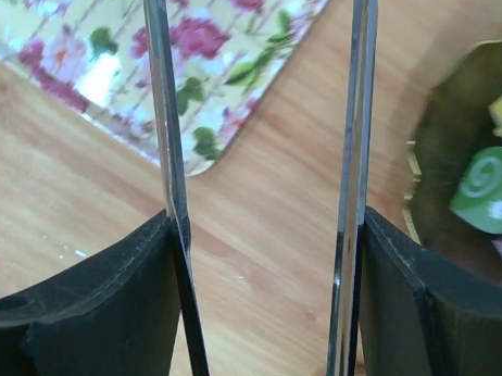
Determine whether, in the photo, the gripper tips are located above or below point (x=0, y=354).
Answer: above
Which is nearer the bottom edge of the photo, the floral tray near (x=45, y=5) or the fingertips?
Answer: the fingertips
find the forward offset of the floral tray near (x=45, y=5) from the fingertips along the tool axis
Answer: 199 mm
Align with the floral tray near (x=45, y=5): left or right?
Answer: left
